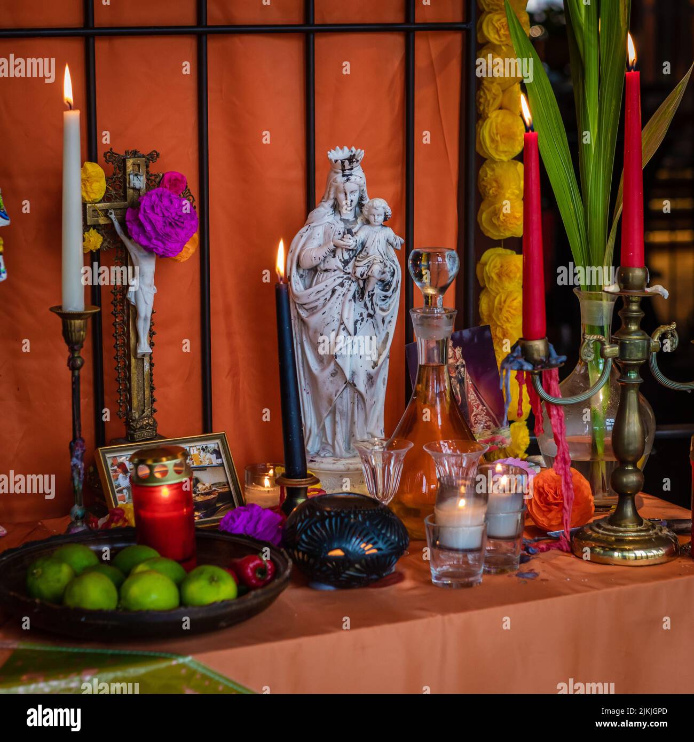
Can you estimate how far the brass candlestick holder at 77,440 is from pixel 141,358 in m? Leave out the unit.
Answer: 0.28
Please identify which of the red taper candle at 531,236 and the ornate brass crucifix is nearest the camera.
Answer: red taper candle
What's the depth of the brass candlestick holder at 77,440 in this frame in m? Leave out the unit.
Answer: 1.44
Checking: how far is the white virgin mary statue from my camera right now in m? Leave out the unit.
Answer: 1.69
Does the camera see pixel 141,358 from a shorter distance than the black taper candle at 288,384? Write 1 for yes and 0 for no.
Answer: 0
Please compute the straight-line distance between the glass decanter at 428,388 and the white virgin mary statue at 340,316. [m] Leave out the unit.
Answer: 0.24
